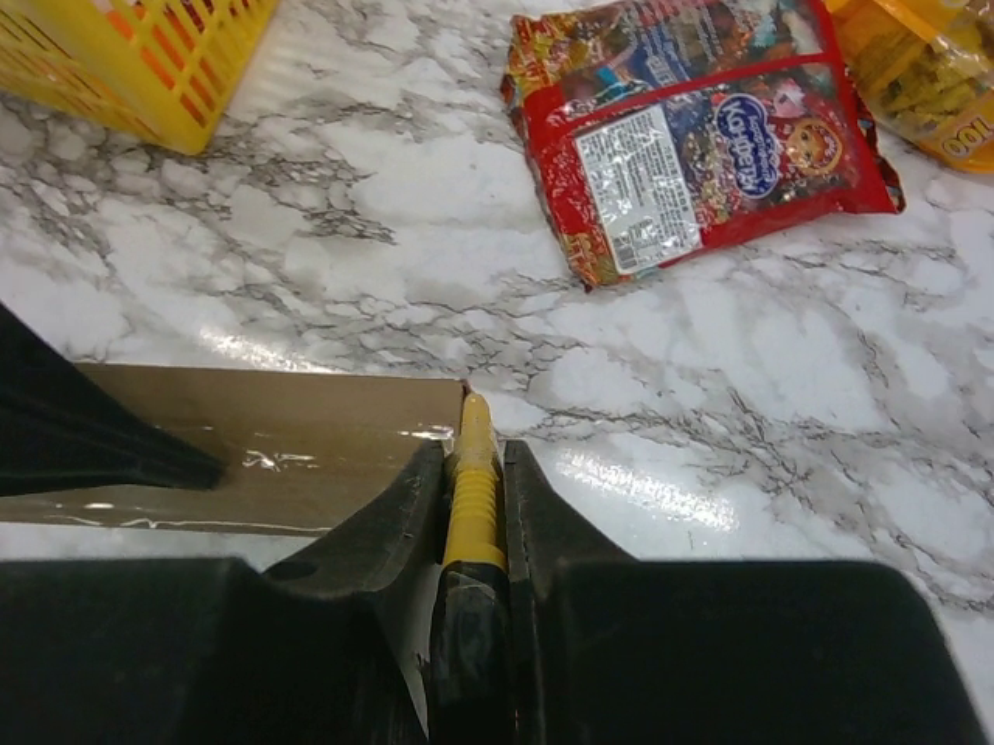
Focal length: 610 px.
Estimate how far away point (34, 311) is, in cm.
42.9
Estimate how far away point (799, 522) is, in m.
0.405
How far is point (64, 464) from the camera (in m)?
0.172
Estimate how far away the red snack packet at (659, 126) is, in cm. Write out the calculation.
Physical size ≈ 22.5 cm
Edge pixels: (526, 160), (847, 79)
Apparent size = √((847 - 526)² + (160 - 79)²) = 331 px
Depth = focal length · physical size / apparent size = 610 · 22.5 / 331 = 41.5 cm
